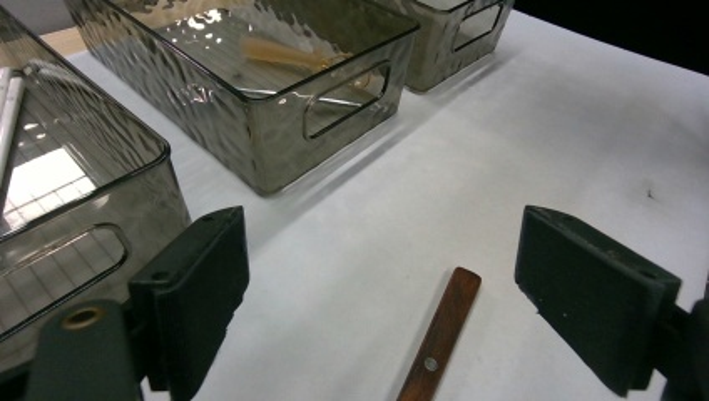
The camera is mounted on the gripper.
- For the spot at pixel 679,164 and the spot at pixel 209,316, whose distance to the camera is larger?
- The spot at pixel 679,164.
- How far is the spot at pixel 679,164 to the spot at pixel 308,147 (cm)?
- 31.9 cm.
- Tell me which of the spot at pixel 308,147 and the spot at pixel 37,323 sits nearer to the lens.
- The spot at pixel 37,323.
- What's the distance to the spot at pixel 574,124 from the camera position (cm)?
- 33.4 cm.
